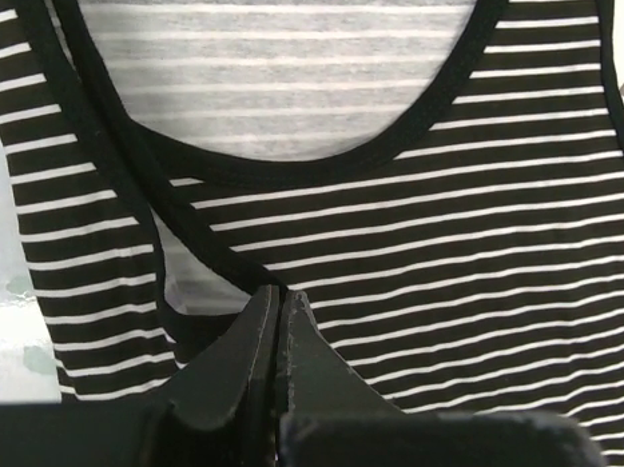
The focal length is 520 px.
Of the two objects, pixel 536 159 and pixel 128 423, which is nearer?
pixel 128 423

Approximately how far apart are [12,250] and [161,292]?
0.179ft

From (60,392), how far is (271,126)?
0.130 meters

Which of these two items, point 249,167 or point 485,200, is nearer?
point 249,167

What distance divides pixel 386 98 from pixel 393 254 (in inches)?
2.49

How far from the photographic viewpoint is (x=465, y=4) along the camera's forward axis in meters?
0.202

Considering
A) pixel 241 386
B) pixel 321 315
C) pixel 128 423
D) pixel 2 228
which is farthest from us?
pixel 321 315

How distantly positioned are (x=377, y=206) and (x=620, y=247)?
0.118 metres

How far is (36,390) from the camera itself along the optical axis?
198 mm

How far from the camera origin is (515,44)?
0.208 meters

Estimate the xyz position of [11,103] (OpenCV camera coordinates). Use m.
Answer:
(-0.103, -0.045, 0.175)

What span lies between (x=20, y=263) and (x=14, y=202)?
0.023 metres

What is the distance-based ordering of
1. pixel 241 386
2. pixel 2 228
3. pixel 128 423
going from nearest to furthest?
pixel 128 423 → pixel 241 386 → pixel 2 228

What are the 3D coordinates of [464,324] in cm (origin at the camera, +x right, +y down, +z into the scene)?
(6.7, 4.0, 22.9)

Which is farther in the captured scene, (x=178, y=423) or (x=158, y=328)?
(x=158, y=328)

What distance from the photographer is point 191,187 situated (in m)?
0.194

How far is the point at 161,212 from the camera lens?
7.53 inches

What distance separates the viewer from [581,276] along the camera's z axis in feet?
0.770

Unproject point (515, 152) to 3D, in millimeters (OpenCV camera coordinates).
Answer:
(85, -34, 217)

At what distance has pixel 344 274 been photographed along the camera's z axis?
0.213 meters

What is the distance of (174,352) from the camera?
205 mm

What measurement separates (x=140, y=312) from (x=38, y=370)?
44 millimetres

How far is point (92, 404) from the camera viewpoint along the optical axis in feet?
0.114
